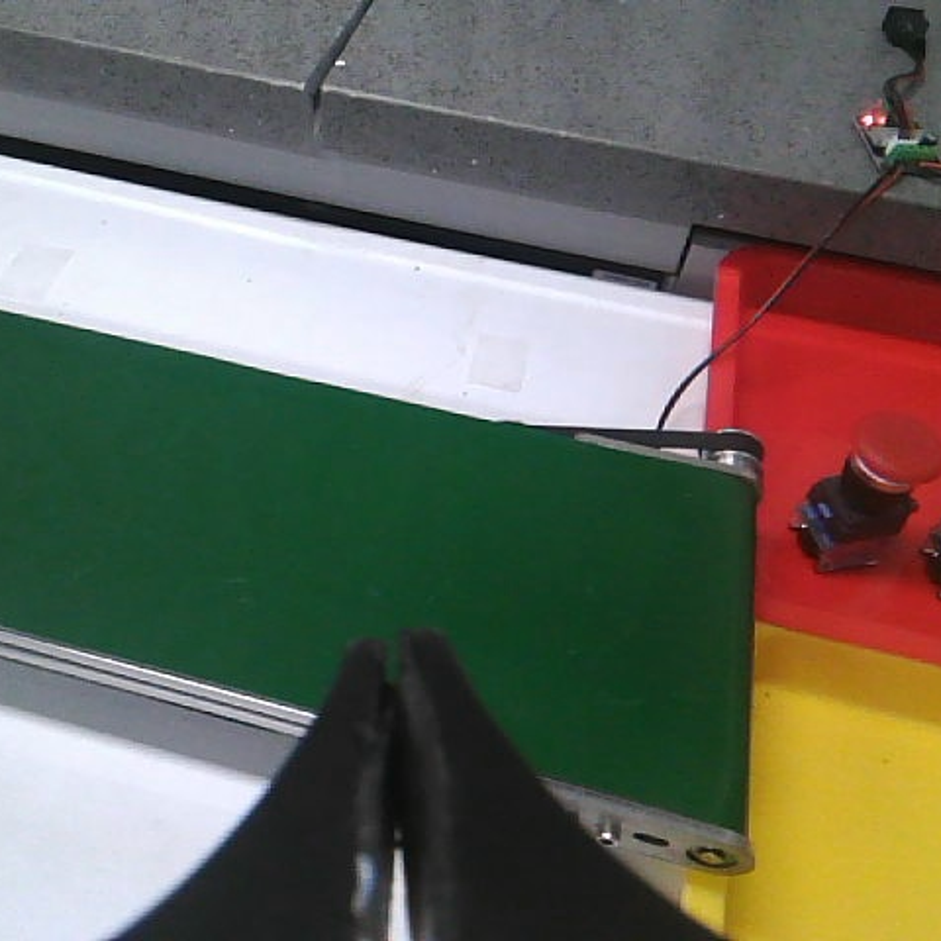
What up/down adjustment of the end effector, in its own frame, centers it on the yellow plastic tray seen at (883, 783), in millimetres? down: 190 millimetres
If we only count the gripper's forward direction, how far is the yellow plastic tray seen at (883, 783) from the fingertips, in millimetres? 215 millimetres
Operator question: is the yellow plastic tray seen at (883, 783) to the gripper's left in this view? no
